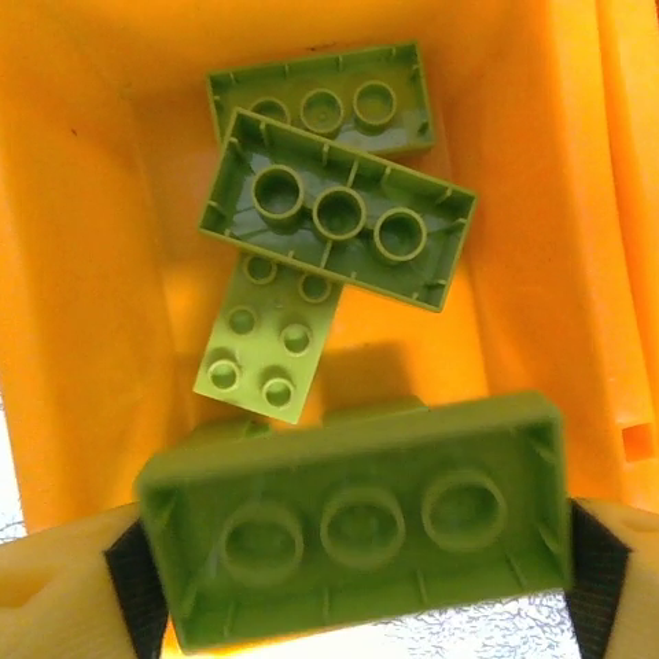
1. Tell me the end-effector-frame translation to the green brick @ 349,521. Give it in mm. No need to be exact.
left by 3 millimeters, then up by 8 millimeters, then back by 7 millimeters
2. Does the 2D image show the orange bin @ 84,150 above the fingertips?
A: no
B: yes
B
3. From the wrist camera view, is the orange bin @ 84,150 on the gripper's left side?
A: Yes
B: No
A
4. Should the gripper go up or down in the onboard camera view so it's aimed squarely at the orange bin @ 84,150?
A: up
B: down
A
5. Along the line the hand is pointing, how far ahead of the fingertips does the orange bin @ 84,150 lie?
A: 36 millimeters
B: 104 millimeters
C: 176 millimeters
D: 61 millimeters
D
